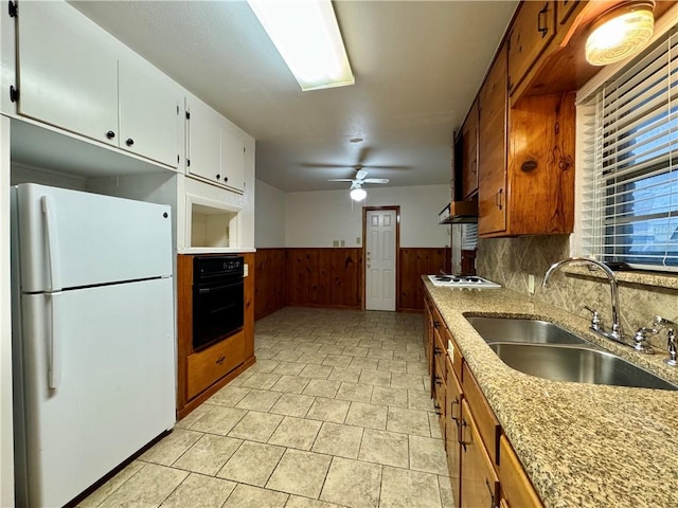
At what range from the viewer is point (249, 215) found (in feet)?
9.49

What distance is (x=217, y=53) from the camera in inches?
66.7

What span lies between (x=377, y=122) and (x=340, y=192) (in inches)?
121

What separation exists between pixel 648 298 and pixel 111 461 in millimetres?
2520

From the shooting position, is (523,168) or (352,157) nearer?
(523,168)

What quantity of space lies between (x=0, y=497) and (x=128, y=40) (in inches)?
86.8

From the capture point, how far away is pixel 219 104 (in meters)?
2.27

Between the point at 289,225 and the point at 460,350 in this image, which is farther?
the point at 289,225

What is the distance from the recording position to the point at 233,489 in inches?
56.5

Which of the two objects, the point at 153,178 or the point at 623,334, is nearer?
the point at 623,334

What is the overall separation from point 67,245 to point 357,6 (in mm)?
1764

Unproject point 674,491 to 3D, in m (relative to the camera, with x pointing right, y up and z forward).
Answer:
(0.49, -0.35, 0.42)

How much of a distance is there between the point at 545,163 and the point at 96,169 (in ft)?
9.31

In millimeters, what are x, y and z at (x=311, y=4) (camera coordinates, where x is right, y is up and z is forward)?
(-121, 1117, 1277)

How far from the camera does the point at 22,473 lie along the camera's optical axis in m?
1.23

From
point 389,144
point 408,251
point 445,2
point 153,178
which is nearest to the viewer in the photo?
point 445,2

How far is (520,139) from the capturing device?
1.52 meters

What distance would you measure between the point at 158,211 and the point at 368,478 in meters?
1.96

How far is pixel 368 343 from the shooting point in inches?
145

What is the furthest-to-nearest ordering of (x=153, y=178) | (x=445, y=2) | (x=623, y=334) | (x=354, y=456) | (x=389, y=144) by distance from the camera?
(x=389, y=144), (x=153, y=178), (x=354, y=456), (x=445, y=2), (x=623, y=334)

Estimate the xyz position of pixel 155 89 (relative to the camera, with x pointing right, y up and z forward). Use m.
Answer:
(-1.17, 1.05, 1.82)

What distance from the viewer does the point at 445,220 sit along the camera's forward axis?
3145 mm

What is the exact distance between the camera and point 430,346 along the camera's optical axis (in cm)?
232
